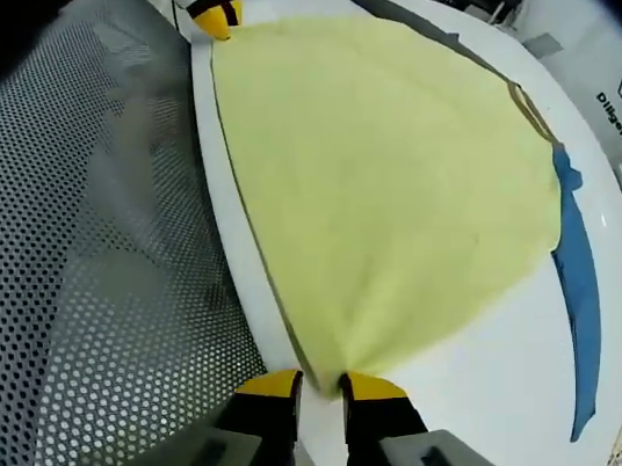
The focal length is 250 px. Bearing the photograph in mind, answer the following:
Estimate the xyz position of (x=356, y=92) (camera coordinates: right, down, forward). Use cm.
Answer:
(3.7, -11.8, 17.6)

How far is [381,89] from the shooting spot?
18.0 cm

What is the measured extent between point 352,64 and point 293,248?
0.19 m

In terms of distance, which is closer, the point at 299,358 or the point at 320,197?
the point at 299,358

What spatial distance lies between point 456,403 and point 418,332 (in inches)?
2.55

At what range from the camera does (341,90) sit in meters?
0.18

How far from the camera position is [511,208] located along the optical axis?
155 millimetres

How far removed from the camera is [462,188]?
0.506 ft

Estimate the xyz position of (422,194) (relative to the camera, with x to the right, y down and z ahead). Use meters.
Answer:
(0.073, -0.027, 0.149)

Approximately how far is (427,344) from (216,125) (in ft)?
0.66

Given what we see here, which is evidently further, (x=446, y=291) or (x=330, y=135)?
(x=330, y=135)

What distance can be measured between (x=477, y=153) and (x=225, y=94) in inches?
8.34

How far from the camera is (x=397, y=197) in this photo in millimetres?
147

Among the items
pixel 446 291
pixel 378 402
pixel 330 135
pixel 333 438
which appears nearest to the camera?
pixel 378 402

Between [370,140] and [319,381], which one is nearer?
[319,381]

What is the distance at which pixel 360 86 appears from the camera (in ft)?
0.59

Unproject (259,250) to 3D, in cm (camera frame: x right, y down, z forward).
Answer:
(-2.8, 0.9, 13.0)

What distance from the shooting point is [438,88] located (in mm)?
187

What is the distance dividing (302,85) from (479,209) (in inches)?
6.61

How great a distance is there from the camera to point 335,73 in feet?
0.61

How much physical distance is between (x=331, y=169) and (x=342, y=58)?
0.470ft

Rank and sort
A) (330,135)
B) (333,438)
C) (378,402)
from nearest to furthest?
1. (378,402)
2. (333,438)
3. (330,135)

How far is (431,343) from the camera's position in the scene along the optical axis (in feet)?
0.40
